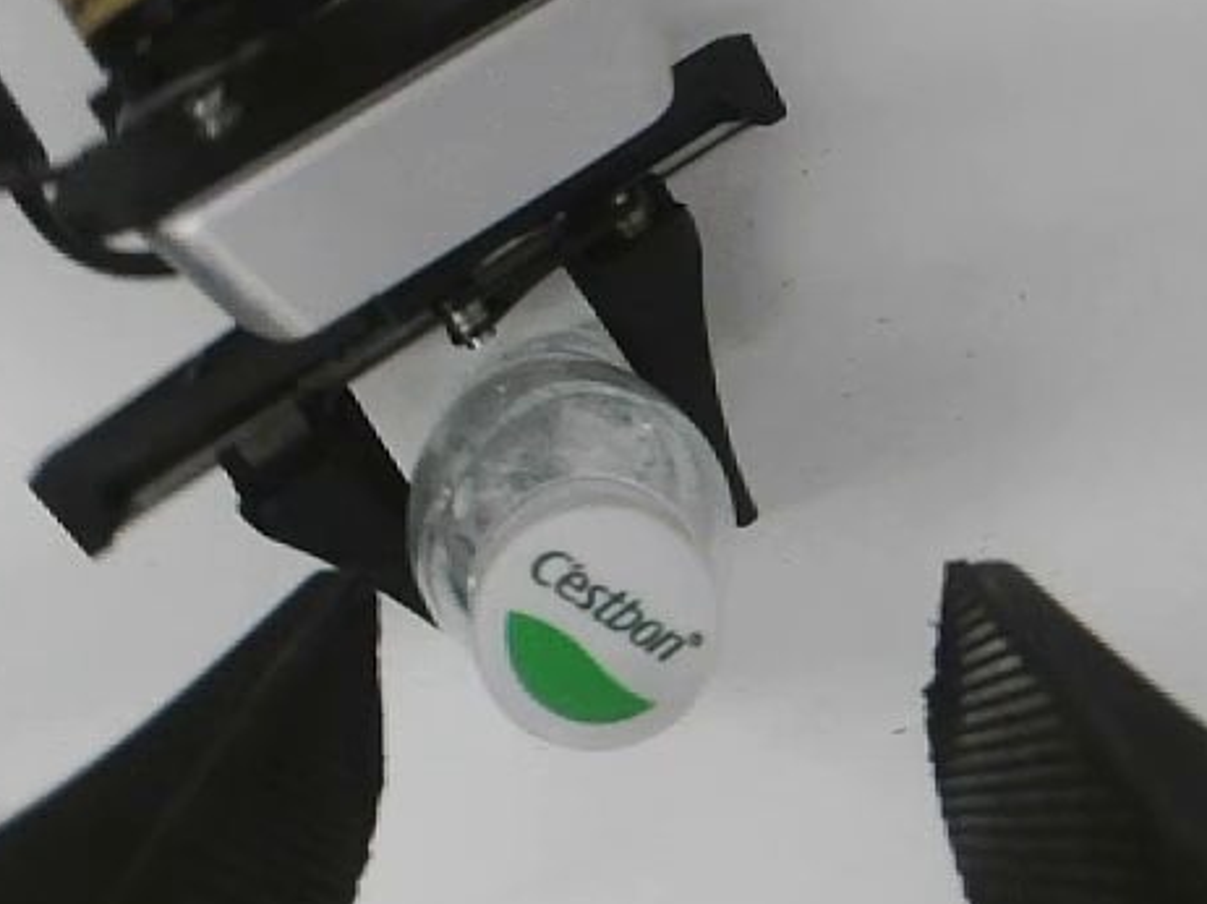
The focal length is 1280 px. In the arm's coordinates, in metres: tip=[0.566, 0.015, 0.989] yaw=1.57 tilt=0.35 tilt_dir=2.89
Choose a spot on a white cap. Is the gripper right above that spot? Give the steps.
White cap: pixel (596, 604)
Going straight down, the gripper lands at: (637, 577)
Gap right in the picture ≈ -0.005 m
Gap up in the picture ≈ -0.003 m
Picture right, in the arm's axes = (cos(yaw), sin(yaw)) = (cos(1.57), sin(1.57)) = (0.001, 1.000)
Picture up, in the arm's axes = (-sin(yaw), cos(yaw)) = (-1.000, 0.001)
Move = gap right × picture right + gap up × picture up = -0.005 × (0.001, 1.000) + (-0.003) × (-1.000, 0.001) = (0.003, -0.005) m
Goal = tip + move = (0.566, 0.015) + (0.003, -0.005) = (0.569, 0.010) m
Distance to move = √(0.003² + (-0.005)²) = 0.006 m
Lined up (within 0.02 m)? 0.006 < 0.02, so yes
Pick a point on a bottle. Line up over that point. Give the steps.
Bottle: pixel (565, 526)
Going straight down, the gripper lands at: (637, 577)
Gap right in the picture ≈ -0.009 m
Gap up in the picture ≈ 0.006 m
Picture right, in the arm's axes = (cos(yaw), sin(yaw)) = (cos(1.57), sin(1.57)) = (0.001, 1.000)
Picture up, in the arm's axes = (-sin(yaw), cos(yaw)) = (-1.000, 0.001)
Move = gap right × picture right + gap up × picture up = -0.009 × (0.001, 1.000) + 0.006 × (-1.000, 0.001) = (-0.006, -0.009) m
Goal = tip + move = (0.566, 0.015) + (-0.006, -0.009) = (0.560, 0.006) m
Distance to move = √((-0.006)² + (-0.009)²) = 0.011 m
Lined up before the move (within 0.02 m)? 0.011 < 0.02, so yes
